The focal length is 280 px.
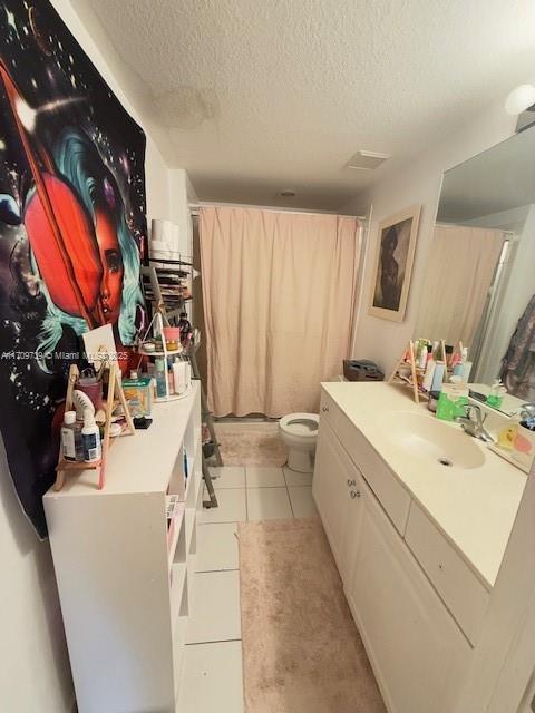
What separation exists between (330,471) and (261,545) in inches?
22.2

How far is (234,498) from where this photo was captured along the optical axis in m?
1.84

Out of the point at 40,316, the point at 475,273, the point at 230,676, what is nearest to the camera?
the point at 40,316

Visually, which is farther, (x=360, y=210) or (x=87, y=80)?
(x=360, y=210)

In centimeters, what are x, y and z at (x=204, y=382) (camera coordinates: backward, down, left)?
(-253, 24, 58)

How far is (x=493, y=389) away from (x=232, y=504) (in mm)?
1569

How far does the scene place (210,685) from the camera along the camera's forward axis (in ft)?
3.26

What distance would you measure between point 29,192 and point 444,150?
5.88 ft

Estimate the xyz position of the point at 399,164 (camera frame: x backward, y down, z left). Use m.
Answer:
(-1.71, -1.19, -0.82)

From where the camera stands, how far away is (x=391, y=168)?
70.1 inches

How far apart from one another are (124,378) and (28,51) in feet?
2.98

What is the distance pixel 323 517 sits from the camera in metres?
1.53

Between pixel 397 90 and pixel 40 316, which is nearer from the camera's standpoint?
pixel 40 316

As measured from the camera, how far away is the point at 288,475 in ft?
6.85

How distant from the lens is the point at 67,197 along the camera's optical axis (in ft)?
2.40

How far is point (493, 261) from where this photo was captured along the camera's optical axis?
1.15 metres

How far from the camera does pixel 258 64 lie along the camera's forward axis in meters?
1.00

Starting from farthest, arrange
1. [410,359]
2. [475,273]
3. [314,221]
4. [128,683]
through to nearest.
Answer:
[314,221] → [410,359] → [475,273] → [128,683]

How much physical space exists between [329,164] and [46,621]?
238 centimetres

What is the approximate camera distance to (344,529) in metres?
1.25

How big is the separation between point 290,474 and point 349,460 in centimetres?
97

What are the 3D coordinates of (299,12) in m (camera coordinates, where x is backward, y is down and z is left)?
(-0.81, -1.01, -0.09)

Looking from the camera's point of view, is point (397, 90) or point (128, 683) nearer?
point (128, 683)
